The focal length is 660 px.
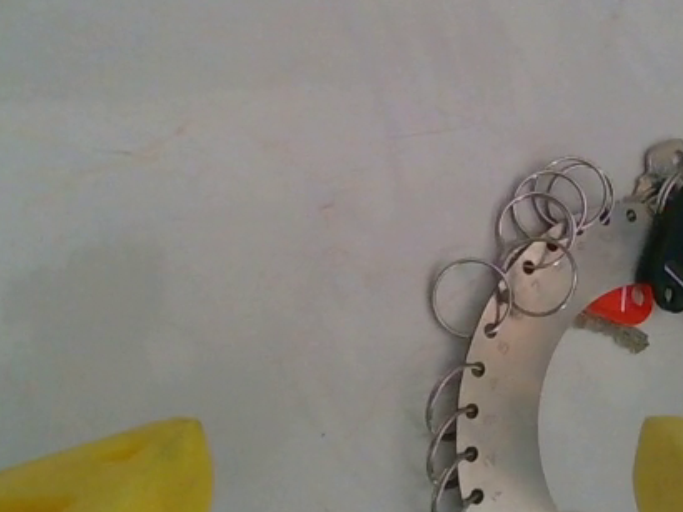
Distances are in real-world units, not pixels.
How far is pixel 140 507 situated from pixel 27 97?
0.364 feet

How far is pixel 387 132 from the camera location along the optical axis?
0.600 ft

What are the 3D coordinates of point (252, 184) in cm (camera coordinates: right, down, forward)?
(-2.2, -1.9, 17.0)

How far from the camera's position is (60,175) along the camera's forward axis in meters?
0.16

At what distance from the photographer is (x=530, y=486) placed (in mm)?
191

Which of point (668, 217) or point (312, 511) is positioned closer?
point (312, 511)

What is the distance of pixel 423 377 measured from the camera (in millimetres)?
184

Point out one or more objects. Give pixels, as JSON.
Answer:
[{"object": "keyring", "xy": [520, 376]}]

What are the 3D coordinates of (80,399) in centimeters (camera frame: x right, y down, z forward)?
(-5.8, 3.2, 15.6)

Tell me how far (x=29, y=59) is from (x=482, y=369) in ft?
0.46

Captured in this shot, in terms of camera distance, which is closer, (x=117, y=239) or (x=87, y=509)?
(x=87, y=509)

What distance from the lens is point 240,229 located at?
16.9 cm

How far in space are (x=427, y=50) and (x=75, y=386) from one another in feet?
0.42

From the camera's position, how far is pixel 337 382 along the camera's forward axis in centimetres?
17.6

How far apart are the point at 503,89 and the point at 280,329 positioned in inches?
3.90

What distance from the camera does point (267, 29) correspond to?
173 millimetres

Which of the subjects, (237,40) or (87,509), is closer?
(87,509)

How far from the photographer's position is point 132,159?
16.1 cm
